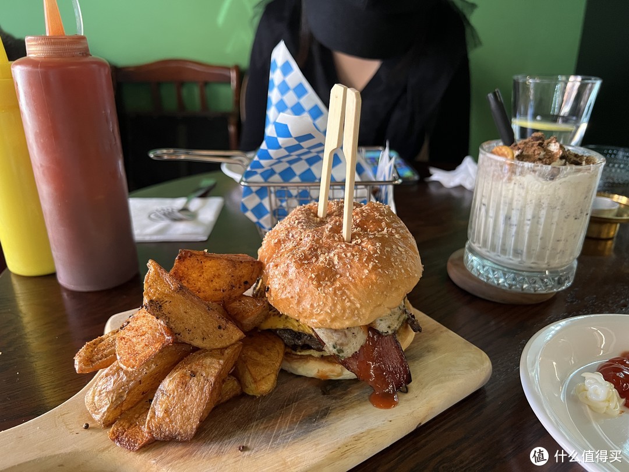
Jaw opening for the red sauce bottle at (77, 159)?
0.06 metres
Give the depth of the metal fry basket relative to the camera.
0.46 metres
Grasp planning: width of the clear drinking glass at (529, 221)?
0.08 metres
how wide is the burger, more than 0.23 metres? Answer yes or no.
no
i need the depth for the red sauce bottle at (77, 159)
0.36 metres
